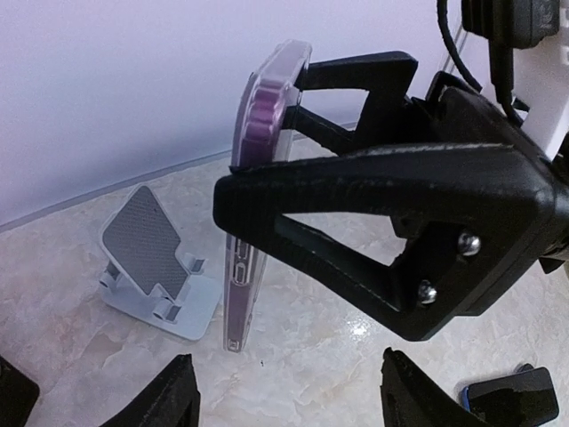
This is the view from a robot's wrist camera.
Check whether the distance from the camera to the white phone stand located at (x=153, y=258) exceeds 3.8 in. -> Yes.
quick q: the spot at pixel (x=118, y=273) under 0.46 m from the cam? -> Yes.
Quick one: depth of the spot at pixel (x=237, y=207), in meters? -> About 0.078 m from the camera.
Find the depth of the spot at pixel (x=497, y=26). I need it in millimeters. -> It's roughly 67 mm from the lens.
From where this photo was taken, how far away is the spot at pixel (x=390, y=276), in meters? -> Roughly 0.094 m.
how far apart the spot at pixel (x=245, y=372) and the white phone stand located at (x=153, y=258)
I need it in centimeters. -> It comes to 12.4 cm.
